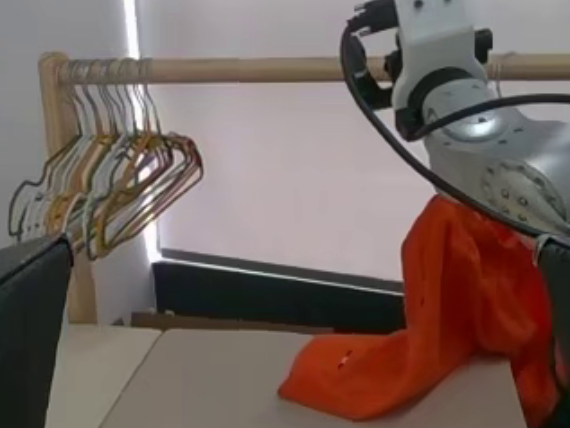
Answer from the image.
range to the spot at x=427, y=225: 65.5 cm
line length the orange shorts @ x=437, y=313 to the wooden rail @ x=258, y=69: 31.1 cm
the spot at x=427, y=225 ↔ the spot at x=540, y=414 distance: 19.2 cm
